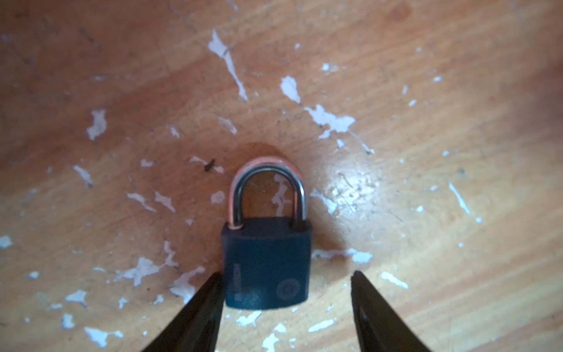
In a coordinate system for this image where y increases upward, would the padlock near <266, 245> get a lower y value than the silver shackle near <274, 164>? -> yes
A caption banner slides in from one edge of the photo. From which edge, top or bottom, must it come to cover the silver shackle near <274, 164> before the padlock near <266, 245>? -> top
